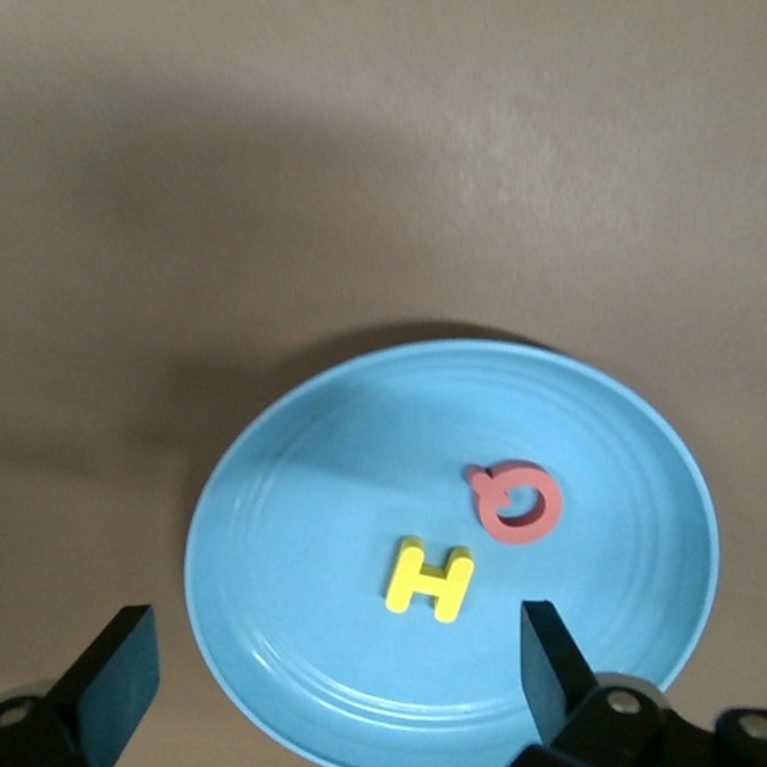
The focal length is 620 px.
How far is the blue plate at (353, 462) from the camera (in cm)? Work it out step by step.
True span ~ 19.2 cm
Edge pixels: (187, 553), (718, 553)
Span in pixels = 718 - 187 = 531 px
Depth = focal length * true span / span in pixels = 620 * 19.2 / 531 = 22.4 cm
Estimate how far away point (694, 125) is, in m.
0.200
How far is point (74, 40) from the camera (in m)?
0.189
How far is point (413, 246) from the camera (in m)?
0.212
